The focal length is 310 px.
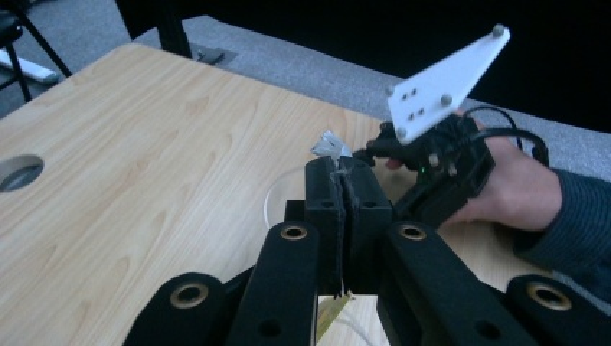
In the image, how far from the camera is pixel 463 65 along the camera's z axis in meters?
0.205

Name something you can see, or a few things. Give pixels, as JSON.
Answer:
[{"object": "small silvery wrapper", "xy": [330, 144]}]

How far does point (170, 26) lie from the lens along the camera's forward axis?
1.234 meters

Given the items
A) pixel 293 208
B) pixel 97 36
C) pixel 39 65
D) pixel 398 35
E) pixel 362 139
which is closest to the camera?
pixel 293 208

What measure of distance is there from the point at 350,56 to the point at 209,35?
832 millimetres

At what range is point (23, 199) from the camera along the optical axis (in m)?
0.300

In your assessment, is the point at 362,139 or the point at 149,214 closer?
the point at 149,214

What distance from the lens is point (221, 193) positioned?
31.4cm

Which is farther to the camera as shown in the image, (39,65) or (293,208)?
(39,65)

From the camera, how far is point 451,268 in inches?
2.43

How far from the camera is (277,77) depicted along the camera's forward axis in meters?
1.417

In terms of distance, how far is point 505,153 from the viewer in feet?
0.835

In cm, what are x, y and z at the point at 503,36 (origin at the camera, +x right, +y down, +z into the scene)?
(12.5, -8.6, 19.6)

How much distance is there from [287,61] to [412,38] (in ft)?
2.113

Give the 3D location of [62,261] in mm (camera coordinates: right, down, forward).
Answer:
(-208, 75, 265)

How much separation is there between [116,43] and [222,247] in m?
1.648

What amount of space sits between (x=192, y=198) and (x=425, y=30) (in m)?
0.972

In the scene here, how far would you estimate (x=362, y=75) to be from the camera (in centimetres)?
143.6
